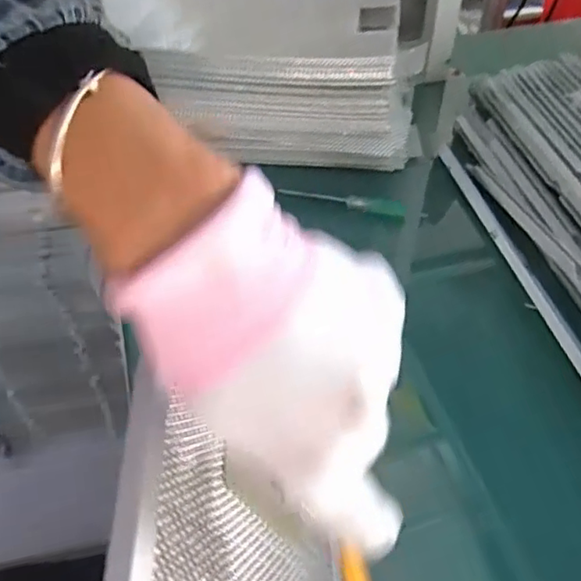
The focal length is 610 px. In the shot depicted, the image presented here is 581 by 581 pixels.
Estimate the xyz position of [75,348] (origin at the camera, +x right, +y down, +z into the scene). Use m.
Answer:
(-0.285, 0.076, 0.805)

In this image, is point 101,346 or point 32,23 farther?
point 101,346

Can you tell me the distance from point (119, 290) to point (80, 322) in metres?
0.62

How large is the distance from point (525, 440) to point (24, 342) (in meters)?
0.69

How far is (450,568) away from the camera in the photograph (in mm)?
864

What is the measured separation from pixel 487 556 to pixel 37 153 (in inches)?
33.16

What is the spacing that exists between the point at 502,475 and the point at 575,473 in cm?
9.4

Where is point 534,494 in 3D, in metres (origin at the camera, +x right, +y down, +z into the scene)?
(0.330, 0.274, 0.842)

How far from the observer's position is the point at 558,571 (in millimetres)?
809

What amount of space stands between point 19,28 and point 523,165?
0.52 m

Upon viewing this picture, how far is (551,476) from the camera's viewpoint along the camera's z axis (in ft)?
2.74

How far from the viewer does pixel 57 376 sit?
2.776 feet

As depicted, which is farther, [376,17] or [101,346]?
[101,346]

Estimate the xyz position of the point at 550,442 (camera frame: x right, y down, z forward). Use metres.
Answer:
(0.352, 0.205, 0.841)

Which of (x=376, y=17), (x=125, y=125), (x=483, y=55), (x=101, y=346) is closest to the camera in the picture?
(x=125, y=125)

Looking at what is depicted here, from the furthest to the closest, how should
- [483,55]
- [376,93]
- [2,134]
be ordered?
[483,55], [376,93], [2,134]

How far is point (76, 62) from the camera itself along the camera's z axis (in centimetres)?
22.2

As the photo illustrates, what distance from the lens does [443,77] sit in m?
0.80

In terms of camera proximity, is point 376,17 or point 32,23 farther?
point 376,17

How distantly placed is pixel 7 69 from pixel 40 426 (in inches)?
33.41

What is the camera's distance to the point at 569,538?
81.3 centimetres

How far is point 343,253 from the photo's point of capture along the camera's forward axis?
21.3cm

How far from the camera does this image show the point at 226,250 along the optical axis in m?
0.18
